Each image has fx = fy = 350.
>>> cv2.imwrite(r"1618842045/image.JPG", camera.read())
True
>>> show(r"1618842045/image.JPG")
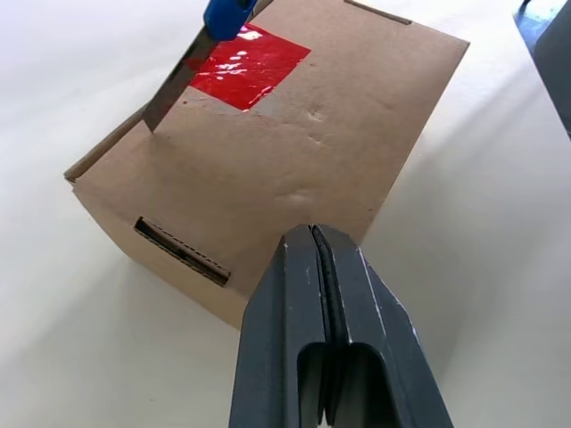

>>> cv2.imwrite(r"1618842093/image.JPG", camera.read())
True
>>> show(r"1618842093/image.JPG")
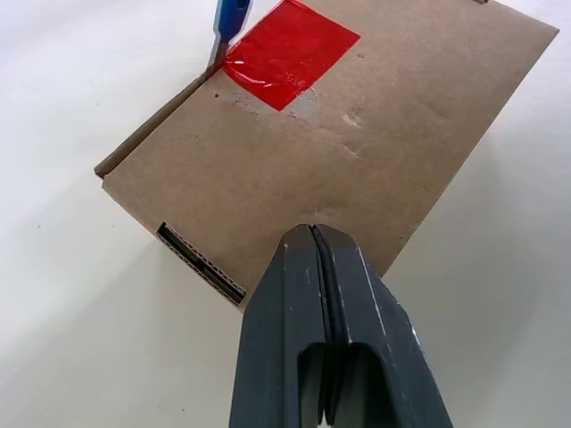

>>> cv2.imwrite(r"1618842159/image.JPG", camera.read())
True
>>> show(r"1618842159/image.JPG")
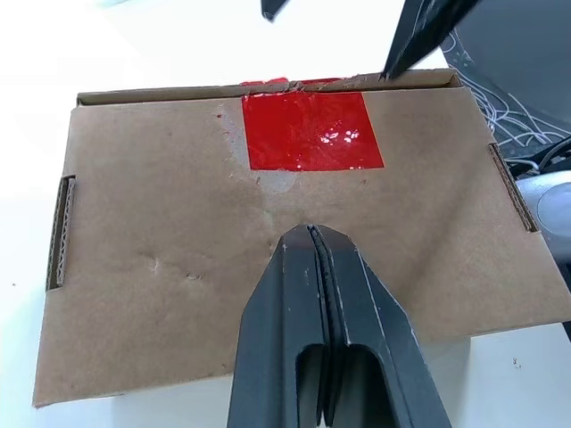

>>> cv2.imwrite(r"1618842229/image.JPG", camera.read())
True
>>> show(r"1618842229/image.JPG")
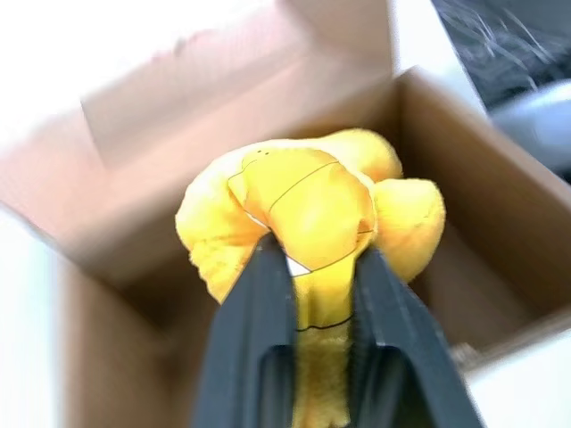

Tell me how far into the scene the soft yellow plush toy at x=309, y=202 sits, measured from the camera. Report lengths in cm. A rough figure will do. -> 7 cm.
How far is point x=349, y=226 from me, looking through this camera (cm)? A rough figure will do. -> 7 cm.
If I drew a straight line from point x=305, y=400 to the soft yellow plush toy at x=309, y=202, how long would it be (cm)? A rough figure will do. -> 4 cm.
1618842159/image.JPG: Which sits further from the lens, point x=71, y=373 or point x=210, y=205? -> Point x=210, y=205.
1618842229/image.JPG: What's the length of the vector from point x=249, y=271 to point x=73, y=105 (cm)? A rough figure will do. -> 23 cm.
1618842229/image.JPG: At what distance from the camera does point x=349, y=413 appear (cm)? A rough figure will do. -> 7 cm.
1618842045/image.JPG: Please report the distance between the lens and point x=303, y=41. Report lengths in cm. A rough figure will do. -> 15 cm.
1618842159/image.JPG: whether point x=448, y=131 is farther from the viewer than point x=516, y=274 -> Yes.
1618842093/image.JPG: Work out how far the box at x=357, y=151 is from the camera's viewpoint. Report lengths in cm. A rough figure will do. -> 11 cm.
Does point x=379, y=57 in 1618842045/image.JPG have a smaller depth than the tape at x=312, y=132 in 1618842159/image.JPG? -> No.
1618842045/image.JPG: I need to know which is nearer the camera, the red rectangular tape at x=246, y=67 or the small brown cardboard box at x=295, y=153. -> The small brown cardboard box.
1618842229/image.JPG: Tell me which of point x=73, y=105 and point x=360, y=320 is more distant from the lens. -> Point x=73, y=105.
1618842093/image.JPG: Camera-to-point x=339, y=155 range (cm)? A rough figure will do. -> 11 cm.
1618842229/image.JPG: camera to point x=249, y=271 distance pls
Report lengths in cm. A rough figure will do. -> 7 cm.
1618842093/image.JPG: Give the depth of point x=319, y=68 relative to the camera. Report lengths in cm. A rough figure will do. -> 13 cm.
